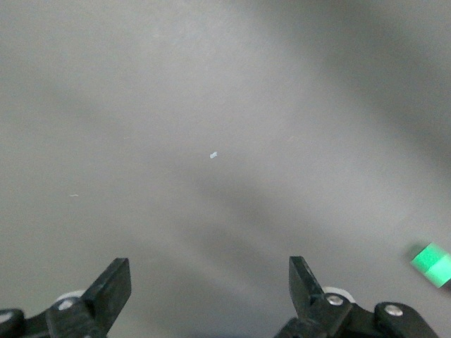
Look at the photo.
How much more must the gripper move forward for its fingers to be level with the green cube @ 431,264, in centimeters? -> 26.1 cm.
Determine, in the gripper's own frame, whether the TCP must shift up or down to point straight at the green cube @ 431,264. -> Down.
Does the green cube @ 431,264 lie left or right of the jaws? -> Right.
